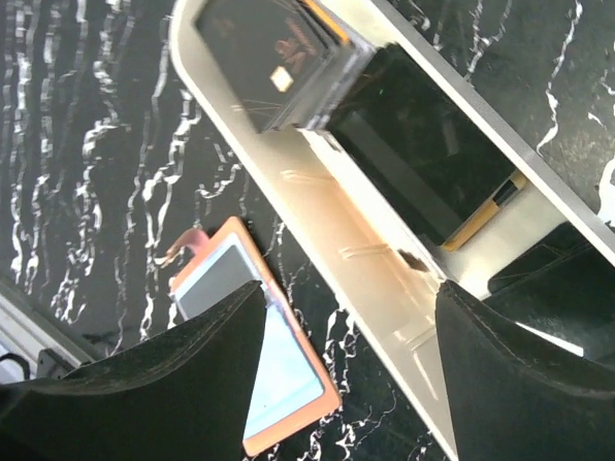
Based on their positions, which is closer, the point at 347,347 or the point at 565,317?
the point at 565,317

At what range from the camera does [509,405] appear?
0.075 metres

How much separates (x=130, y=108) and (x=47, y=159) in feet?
0.533

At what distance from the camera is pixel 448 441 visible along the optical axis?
17.5 centimetres

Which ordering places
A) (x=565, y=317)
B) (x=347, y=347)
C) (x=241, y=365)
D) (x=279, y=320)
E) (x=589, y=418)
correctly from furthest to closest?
(x=279, y=320), (x=347, y=347), (x=565, y=317), (x=241, y=365), (x=589, y=418)

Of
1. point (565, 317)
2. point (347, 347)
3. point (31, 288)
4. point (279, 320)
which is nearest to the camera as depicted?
point (565, 317)

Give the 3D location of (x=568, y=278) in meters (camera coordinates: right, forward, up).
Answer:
(0.127, 0.205, -0.024)

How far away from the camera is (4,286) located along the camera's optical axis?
2.035 ft

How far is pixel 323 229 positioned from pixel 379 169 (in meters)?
0.043

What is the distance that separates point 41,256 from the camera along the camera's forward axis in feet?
1.797

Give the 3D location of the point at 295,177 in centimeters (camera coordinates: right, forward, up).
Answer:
(-0.6, 24.8, 2.9)

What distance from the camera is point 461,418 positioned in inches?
4.26

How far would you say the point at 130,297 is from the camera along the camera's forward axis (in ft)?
1.466

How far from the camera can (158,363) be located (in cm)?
8.2

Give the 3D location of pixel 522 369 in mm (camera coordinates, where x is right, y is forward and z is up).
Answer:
(37, 72, -24)

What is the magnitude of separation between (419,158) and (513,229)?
0.212ft

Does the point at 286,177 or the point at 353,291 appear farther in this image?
the point at 286,177

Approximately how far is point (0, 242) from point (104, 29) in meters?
0.332

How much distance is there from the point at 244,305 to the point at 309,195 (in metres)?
0.133

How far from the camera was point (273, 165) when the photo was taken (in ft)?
0.803

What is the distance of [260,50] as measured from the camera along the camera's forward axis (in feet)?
0.774

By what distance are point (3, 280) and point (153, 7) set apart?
1.384ft

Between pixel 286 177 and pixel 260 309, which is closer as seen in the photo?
pixel 260 309
